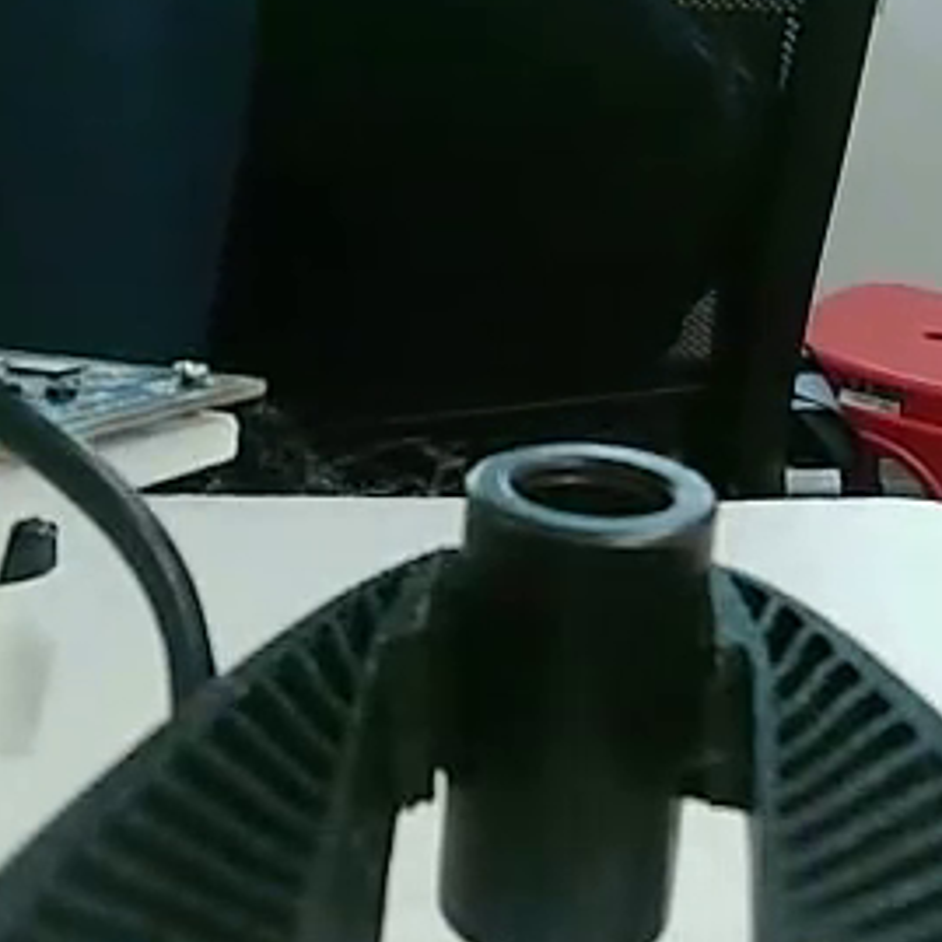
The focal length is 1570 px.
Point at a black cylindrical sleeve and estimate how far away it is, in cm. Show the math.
Pixel: (583, 712)
Edges: (441, 702), (704, 712)
Apparent span = sqrt((704 - 441)**2 + (712 - 702)**2) = 263 px
Physical span ~ 2.2 cm
Distance = focal length * physical span / apparent span = 1570 * 2.2 / 263 = 13.1 cm
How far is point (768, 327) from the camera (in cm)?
85.7
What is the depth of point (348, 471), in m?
0.808
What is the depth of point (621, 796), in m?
0.131
